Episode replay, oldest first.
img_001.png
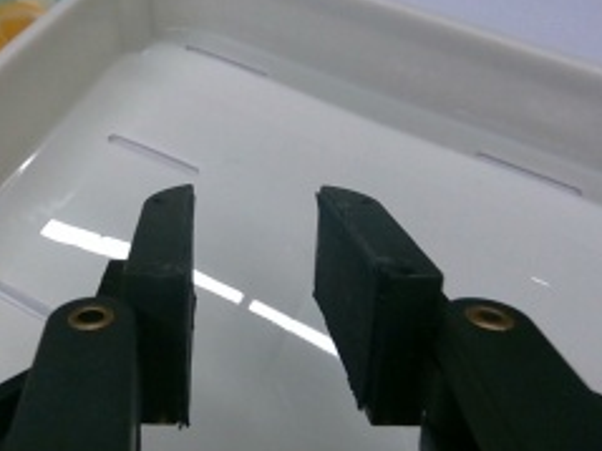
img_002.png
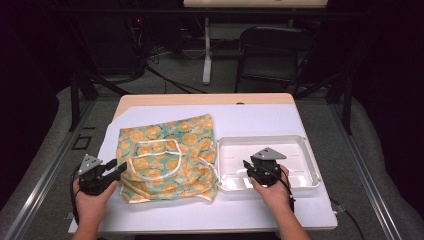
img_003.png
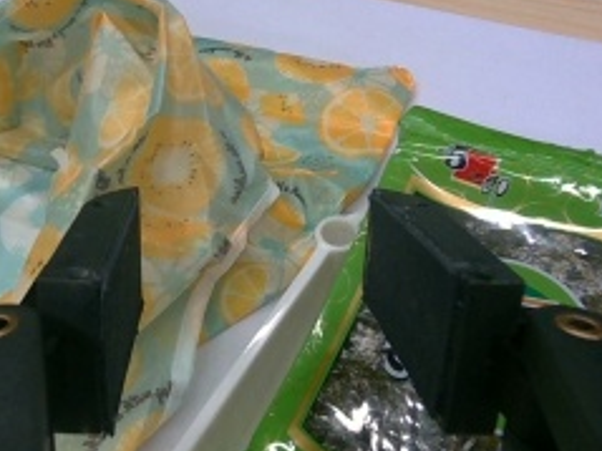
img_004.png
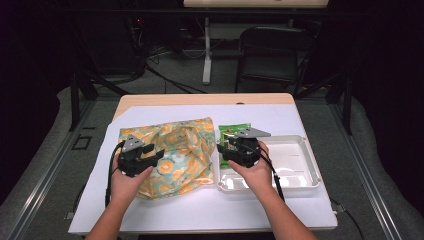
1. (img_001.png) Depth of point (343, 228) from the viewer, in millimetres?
Depth: 90 mm.
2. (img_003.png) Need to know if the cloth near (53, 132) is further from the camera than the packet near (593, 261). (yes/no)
Yes.
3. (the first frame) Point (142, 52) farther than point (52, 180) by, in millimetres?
38 mm behind.
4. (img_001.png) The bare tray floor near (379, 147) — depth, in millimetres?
Around 200 mm.
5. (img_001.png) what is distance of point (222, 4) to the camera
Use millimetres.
I'd say 202 mm.
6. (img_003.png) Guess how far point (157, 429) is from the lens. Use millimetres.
Roughly 195 mm from the viewpoint.
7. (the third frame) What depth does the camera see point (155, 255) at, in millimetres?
About 183 mm.
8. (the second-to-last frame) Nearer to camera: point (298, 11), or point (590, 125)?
It's point (590, 125).
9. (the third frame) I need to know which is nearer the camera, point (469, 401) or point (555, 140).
Point (469, 401) is in front.
